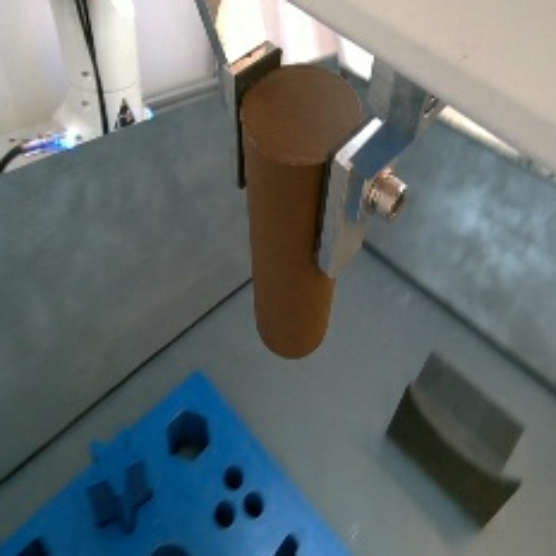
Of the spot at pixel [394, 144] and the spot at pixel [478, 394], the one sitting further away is the spot at pixel [478, 394].
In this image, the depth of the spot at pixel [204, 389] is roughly 39.4 cm.
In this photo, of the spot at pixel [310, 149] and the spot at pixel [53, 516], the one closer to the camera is the spot at pixel [310, 149].
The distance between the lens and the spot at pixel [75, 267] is 41.0 cm.
